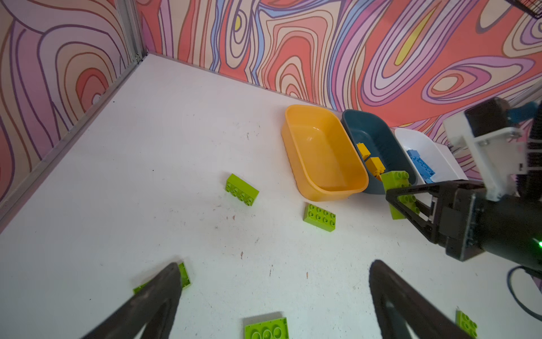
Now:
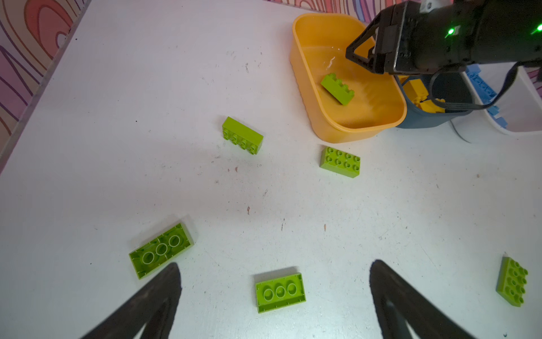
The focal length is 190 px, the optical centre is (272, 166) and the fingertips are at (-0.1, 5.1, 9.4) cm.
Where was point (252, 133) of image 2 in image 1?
[250, 188]
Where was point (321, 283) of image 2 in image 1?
[303, 330]
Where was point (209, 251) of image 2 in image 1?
[203, 293]
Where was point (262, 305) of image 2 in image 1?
out of view
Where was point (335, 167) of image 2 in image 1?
[315, 222]
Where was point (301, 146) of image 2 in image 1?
[288, 201]
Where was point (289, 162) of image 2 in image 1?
[278, 214]
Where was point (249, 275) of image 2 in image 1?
[238, 318]
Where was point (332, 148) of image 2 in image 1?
[314, 205]
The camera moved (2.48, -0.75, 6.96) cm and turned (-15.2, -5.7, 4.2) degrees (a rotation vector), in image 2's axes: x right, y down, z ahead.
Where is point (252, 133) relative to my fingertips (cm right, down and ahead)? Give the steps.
In image 1: (250, 188)
Lens distortion: small
Without the rotation = (250, 188) rotated by (15.2, 5.7, -4.2) degrees = (269, 138)
Disparity in x = 269 − 252 = 17 px
Pixels from centre = 269 − 272 = -3 px
Depth = (focal length × move right − pixels from centre × move ahead) / disparity = (190 × 2.48 − (-3) × 6.96) / 17 = (471.2 − (-20.88)) / 17 = 492.08 / 17 = 28.9 cm
Right of the camera ≈ -3.1 cm
Down from the camera ≈ -4.7 cm
Offset = (right, down, depth) − fingertips = (-3.1, -4.7, 28.9) − (-0.1, 5.1, 9.4) = (-3.0, -9.8, 19.5) cm
Would closing now pinch that exact spot? no
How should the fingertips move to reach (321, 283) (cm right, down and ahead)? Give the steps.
In image 1: (303, 330)
Lens distortion: small, but non-square pixels can throw off triangulation
Depth by eye ≈ 27.1 cm
Right of the camera ≈ 7.0 cm
Down from the camera ≈ 15.7 cm
Offset = (right, down, depth) − fingertips = (7.0, 15.7, 27.1) − (-0.1, 5.1, 9.4) = (7.1, 10.6, 17.7) cm
Would closing now pinch that exact spot? no
